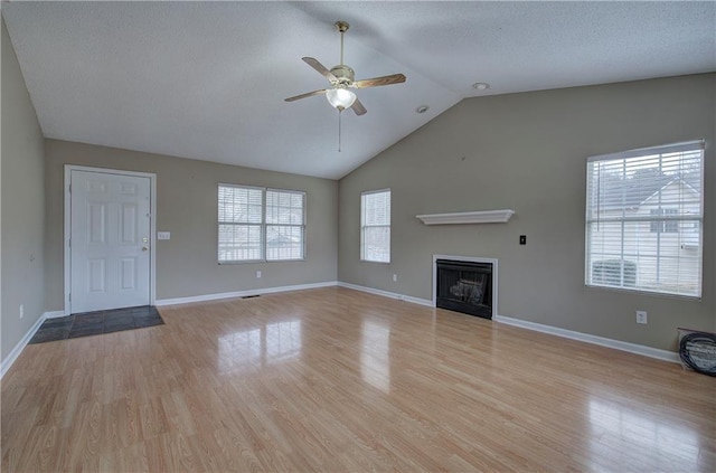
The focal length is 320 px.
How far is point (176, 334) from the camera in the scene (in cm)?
379

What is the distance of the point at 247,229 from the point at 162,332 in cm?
262

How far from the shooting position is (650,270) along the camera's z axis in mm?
3295

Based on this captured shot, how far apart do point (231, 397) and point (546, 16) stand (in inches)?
145

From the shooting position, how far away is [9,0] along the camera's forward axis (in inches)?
96.2

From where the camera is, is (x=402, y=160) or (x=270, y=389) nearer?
(x=270, y=389)

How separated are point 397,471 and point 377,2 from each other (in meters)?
3.21

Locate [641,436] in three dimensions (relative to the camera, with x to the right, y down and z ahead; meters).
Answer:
(1.72, 1.21, 1.96)

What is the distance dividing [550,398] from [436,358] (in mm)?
1012

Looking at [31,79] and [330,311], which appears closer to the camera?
[31,79]

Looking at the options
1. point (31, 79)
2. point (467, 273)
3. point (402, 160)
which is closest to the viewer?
point (31, 79)

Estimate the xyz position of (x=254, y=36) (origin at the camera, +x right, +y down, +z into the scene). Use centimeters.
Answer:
(-98, -190, 308)

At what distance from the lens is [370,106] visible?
459 cm

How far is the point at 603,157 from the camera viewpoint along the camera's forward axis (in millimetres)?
3578

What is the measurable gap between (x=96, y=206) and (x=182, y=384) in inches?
143

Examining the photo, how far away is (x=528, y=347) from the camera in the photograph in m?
3.52

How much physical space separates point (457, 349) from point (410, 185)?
123 inches

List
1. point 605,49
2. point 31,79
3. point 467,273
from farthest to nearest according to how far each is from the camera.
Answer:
point 467,273 → point 31,79 → point 605,49

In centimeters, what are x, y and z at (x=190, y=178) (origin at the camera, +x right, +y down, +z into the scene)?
(-283, -98, 549)

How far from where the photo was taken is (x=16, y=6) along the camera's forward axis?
2506 mm

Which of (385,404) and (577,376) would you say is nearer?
(385,404)

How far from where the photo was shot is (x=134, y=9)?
2.64 meters

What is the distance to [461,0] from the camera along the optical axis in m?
2.42
